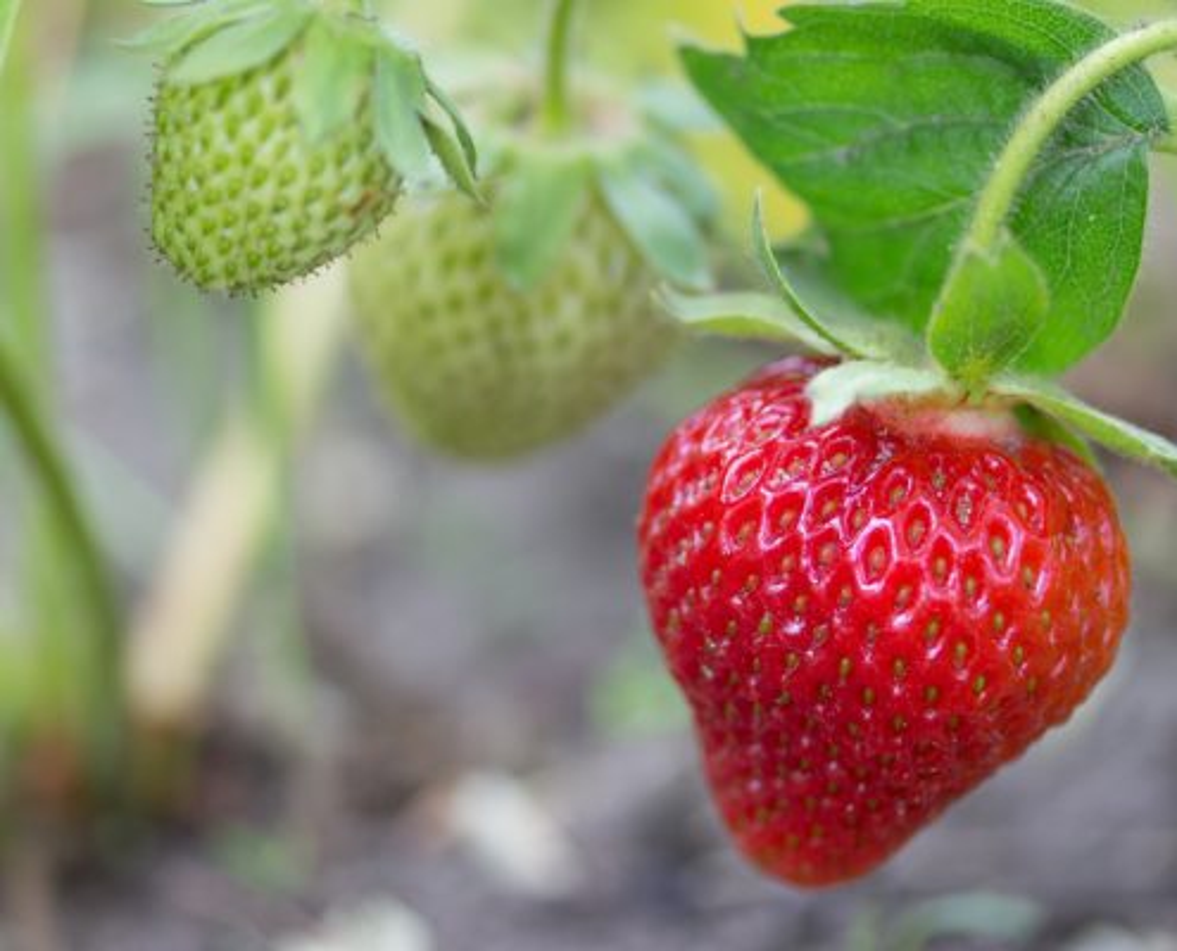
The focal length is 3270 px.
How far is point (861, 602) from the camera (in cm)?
22.3
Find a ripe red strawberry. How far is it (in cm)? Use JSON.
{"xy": [873, 612], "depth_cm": 22.3}
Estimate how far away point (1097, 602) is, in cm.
22.8
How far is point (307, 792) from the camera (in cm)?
33.8
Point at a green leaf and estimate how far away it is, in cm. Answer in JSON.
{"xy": [743, 317], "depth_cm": 23.2}
